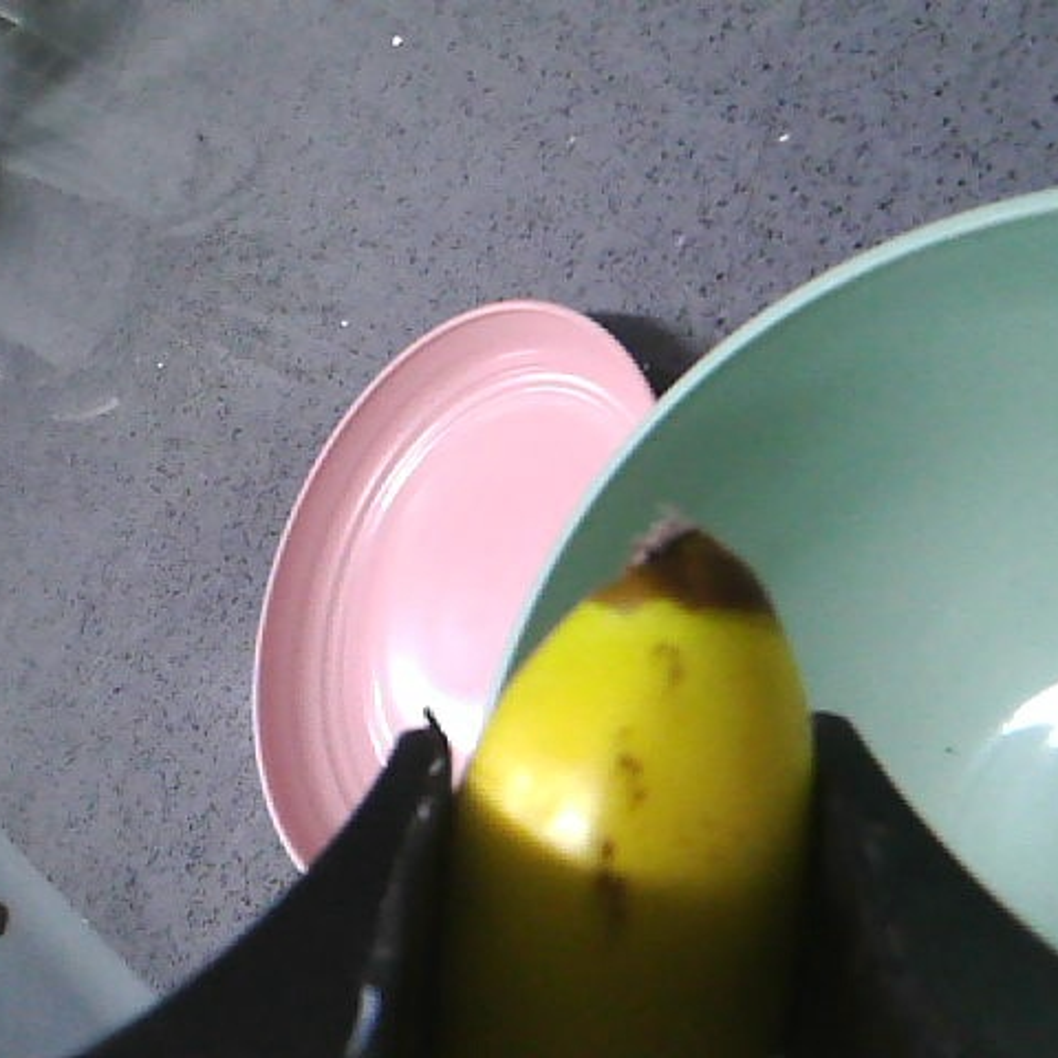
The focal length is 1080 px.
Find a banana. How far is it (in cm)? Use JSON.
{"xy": [629, 843], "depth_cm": 8.4}
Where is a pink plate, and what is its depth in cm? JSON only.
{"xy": [444, 490], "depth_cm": 38.2}
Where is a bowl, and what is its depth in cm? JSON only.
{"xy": [986, 452], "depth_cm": 19.4}
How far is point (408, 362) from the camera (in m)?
0.388
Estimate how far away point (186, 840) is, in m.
0.438
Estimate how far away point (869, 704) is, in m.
0.227
